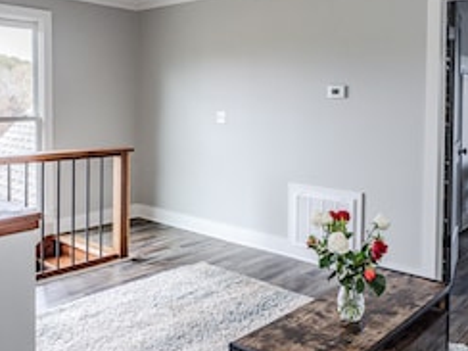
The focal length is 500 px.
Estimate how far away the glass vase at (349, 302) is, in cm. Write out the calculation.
Edge pixels: (345, 285), (345, 324)
Real size ~ 16.7 cm
Size in pixels = 324 - 285 = 39 px
Distance = focal length * real size / size in pixels = 500 * 16.7 / 39 = 214.1 cm
